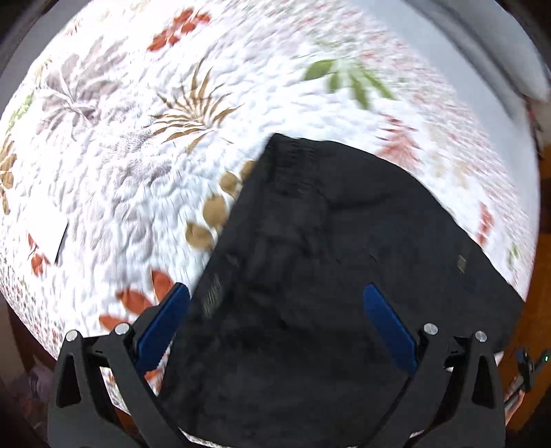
1. Where along the depth axis is point (x=439, y=157), counting from the camera?
22.0 cm.
2. camera to point (x=292, y=95) distance pls
16.8 cm.
3. point (x=198, y=197) further than 27 cm from cam
Nope.
4. Please tell me the depth of point (x=150, y=346) as seen from the camera.
6.7 cm.
5. Please compare point (x=146, y=130) and point (x=378, y=357) and say which is nearer to the camera.
Point (x=146, y=130).
6. Measure how far point (x=198, y=197) and point (x=146, y=130) are from each other.
7.7 cm.
7. How far from the camera would you say point (x=208, y=378) is?
14.5 cm.
